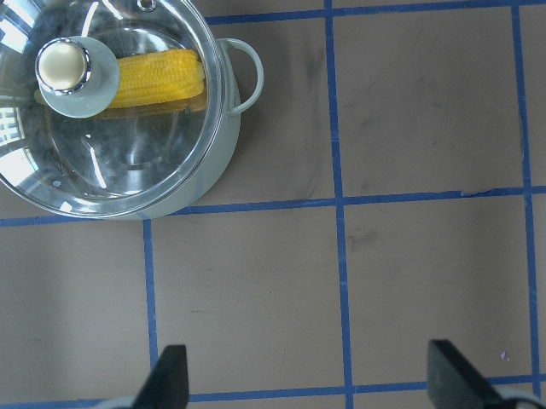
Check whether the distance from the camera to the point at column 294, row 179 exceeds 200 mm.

Yep

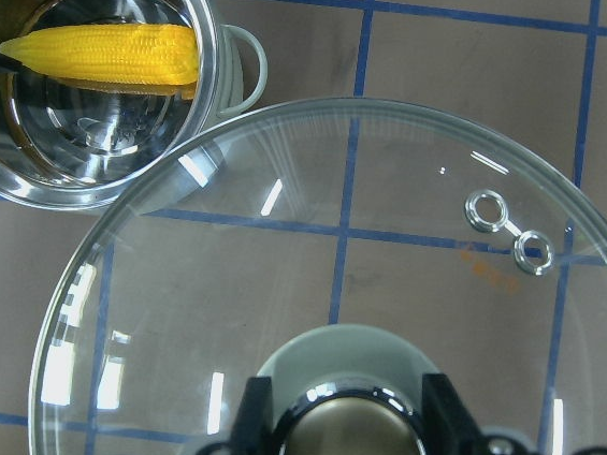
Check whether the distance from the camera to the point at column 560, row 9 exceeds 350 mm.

Yep

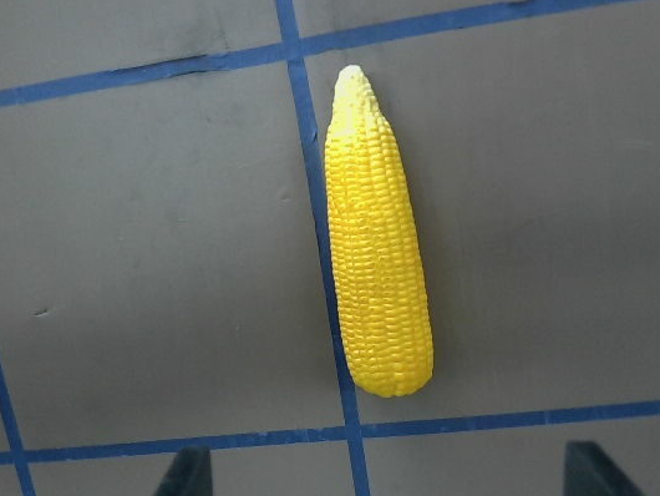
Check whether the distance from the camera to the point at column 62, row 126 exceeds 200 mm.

Yep

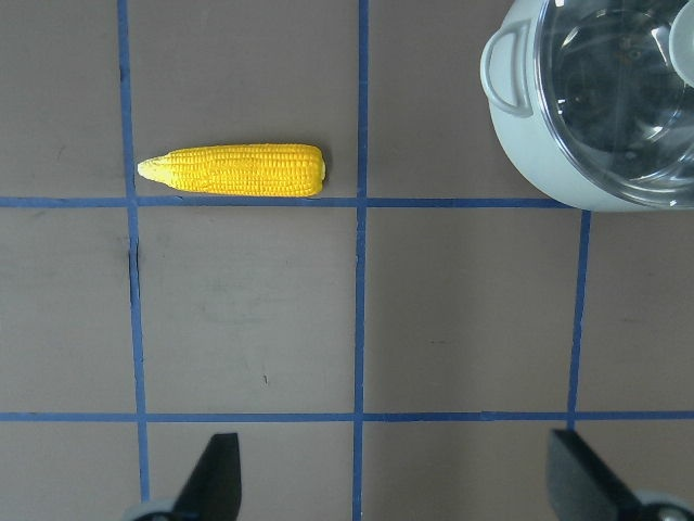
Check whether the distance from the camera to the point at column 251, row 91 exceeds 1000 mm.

Nope

